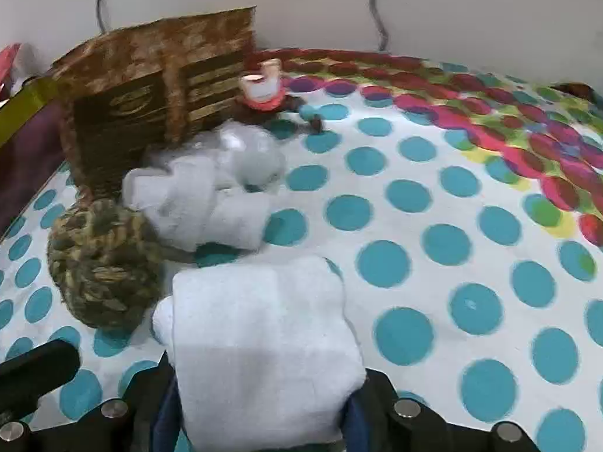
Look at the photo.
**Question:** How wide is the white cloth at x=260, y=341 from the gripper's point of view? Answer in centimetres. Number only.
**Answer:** 4.9

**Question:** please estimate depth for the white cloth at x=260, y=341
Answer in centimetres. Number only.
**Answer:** 9.1

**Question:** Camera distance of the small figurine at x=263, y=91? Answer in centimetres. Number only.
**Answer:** 20.1

